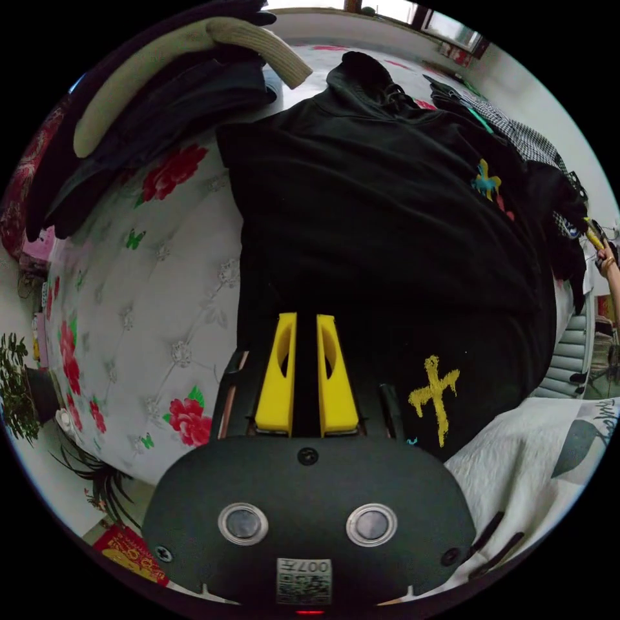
white quilted cover in view	Yes.
viewer distance to the surface at column 173, row 208	213 mm.
